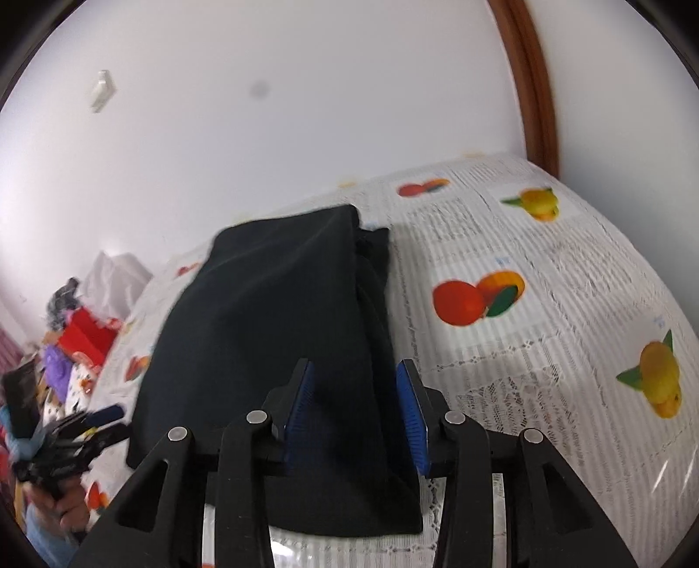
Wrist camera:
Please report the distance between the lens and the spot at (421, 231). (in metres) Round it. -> 0.30
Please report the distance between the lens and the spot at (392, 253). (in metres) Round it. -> 0.29
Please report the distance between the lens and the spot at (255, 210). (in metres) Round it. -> 0.51
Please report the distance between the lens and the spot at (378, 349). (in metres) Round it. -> 0.15
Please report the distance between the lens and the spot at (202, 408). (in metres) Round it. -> 0.15
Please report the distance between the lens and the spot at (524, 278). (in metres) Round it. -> 0.20
